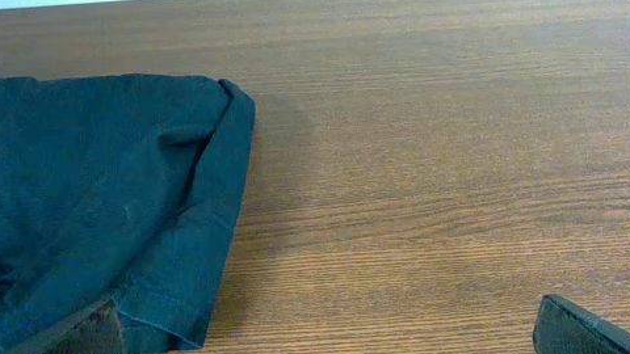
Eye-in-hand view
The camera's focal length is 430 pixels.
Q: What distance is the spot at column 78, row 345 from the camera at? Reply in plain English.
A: It's 0.081 metres away.
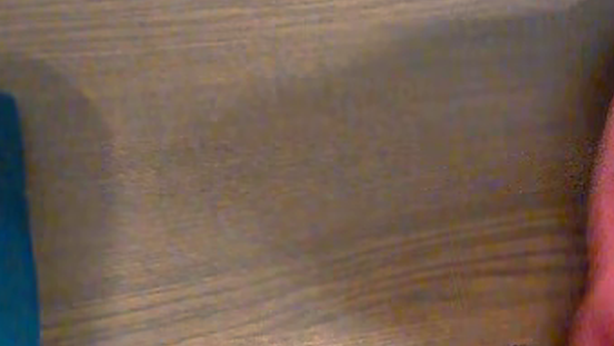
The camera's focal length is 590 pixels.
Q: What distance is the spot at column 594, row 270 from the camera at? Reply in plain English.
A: It's 0.372 metres away.
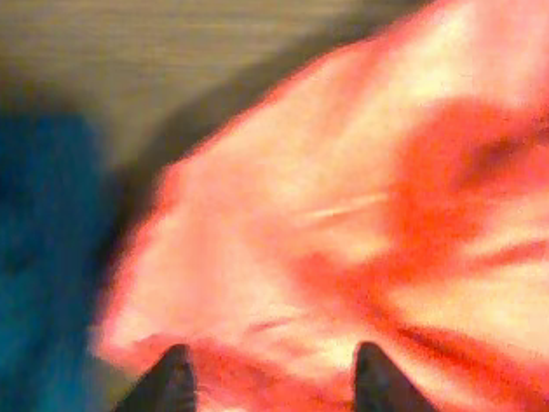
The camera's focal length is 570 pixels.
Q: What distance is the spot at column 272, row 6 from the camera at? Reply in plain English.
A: It's 0.217 metres away.
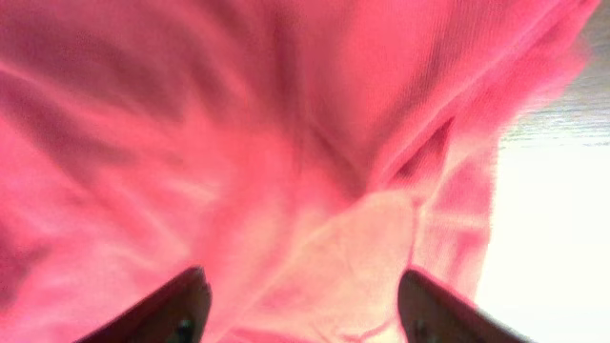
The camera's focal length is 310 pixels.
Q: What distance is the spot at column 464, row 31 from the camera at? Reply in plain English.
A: It's 0.097 metres away.
